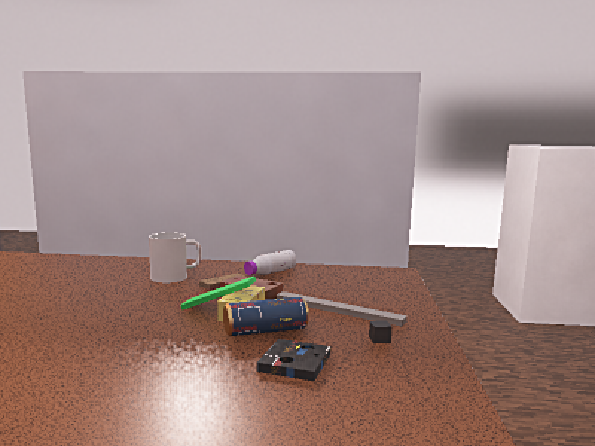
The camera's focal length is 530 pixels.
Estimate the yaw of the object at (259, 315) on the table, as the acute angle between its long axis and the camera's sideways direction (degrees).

20

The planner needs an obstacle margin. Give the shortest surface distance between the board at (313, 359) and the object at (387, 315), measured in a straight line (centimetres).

17.7

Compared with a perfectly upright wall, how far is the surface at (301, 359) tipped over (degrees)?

89

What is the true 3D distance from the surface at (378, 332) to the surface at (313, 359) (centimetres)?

14.3

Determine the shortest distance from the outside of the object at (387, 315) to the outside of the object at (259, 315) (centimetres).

8.5

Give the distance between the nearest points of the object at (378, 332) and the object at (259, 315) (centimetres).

9.8

